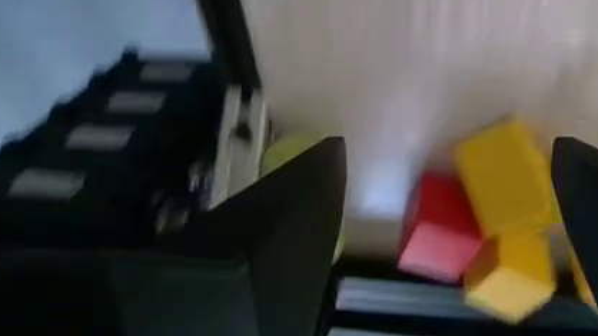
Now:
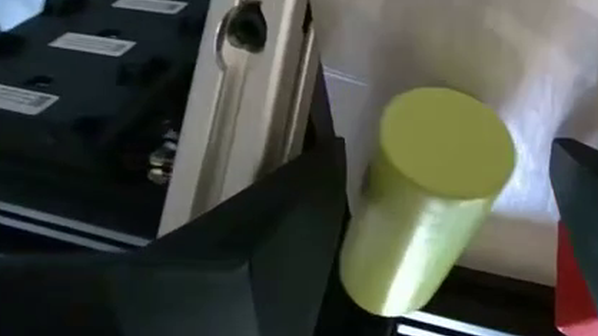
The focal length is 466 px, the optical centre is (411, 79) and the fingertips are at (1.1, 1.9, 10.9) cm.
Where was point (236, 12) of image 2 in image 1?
[237, 126]
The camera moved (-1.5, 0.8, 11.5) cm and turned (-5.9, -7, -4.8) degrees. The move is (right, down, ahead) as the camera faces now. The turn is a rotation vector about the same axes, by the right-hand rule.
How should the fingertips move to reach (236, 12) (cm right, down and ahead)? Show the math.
Same point in image 1: (237, 126)
Lens distortion: small
Without the rotation = (237, 126) rotated by (5.9, 7, 4.8) degrees = (299, 65)
Disparity in x = 299 - 236 = 63 px
Pixels from centre = 299 - 411 = -112 px
Depth = (focal length * move right - pixels from centre * move ahead) / disparity = (466 * (-1.5) - (-112) * 11.5) / 63 = (-699 - (-1288)) / 63 = 589 / 63 = 9.3 cm
Right of the camera = (x - centre x) * depth / focal length = (236 - 411) * 9.3 / 466 = -3.5 cm
Down from the camera = (y - centre y) * depth / focal length = (12 - 79) * 9.3 / 466 = -1.3 cm
Offset = (right, down, depth) - fingertips = (-3.5, -1.3, 9.3) - (1.1, 1.9, 10.9) = (-4.6, -3.2, -1.6) cm
Would closing now pinch that exact spot? no
